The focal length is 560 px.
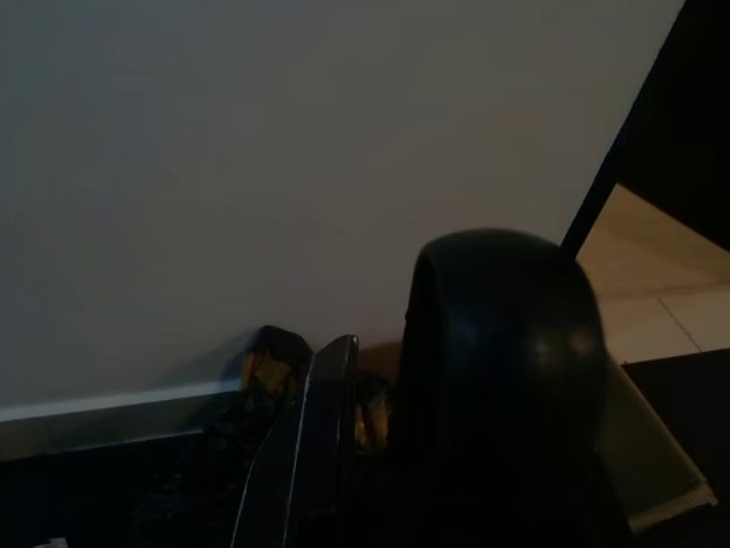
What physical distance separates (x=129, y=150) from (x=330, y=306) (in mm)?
265

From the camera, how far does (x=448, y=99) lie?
44.8cm

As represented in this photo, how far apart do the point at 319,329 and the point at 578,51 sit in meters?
0.376

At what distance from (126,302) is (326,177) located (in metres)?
0.225

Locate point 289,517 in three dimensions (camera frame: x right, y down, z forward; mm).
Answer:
(-9, 29, 66)

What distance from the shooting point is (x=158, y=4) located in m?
0.342

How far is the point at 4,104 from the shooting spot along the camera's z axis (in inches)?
14.31

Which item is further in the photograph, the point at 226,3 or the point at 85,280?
the point at 85,280

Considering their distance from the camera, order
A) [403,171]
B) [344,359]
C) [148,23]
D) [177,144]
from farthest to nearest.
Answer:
[403,171], [177,144], [148,23], [344,359]

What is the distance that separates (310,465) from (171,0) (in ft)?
1.169

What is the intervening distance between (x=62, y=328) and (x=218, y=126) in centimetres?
26.2

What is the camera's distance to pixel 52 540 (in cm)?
57.0

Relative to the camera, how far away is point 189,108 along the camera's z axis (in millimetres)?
398

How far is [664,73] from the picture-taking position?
0.493 m

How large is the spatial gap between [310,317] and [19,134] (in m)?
0.320

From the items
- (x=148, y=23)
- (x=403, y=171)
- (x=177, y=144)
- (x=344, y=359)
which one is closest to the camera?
(x=344, y=359)

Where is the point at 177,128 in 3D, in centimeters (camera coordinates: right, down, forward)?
(-14.2, -10.9, 40.7)

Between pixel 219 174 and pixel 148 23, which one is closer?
pixel 148 23

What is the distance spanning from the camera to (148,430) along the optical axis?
25.83 inches

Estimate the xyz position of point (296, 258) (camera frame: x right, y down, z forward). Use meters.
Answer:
(-0.068, -0.016, 0.532)

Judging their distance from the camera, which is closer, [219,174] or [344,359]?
[344,359]

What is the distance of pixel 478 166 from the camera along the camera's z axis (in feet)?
1.672

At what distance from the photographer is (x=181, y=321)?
0.555 meters
